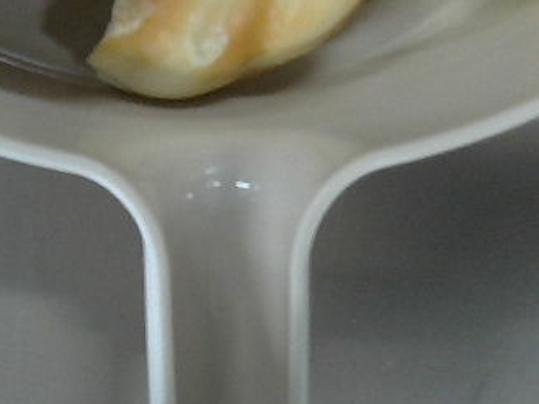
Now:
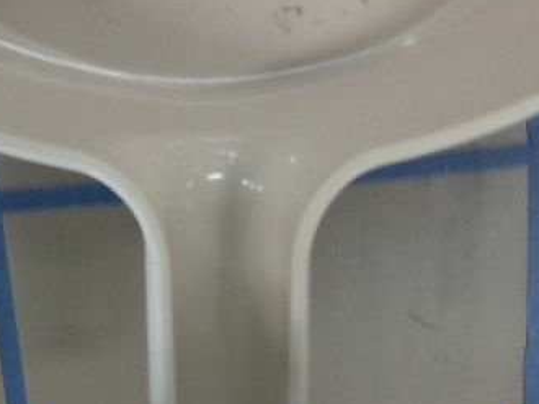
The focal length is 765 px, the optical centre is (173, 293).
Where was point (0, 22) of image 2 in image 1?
out of view
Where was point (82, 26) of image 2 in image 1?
out of view
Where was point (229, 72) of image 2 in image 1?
out of view
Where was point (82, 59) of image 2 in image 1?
out of view
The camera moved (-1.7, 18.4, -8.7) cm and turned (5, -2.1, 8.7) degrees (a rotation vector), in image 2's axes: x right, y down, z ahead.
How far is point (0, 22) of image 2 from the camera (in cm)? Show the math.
In image 1: out of view, so can't triangulate
Estimated depth ≈ 18.3 cm
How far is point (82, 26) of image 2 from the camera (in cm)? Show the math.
In image 1: out of view, so can't triangulate
Estimated depth ≈ 18.5 cm
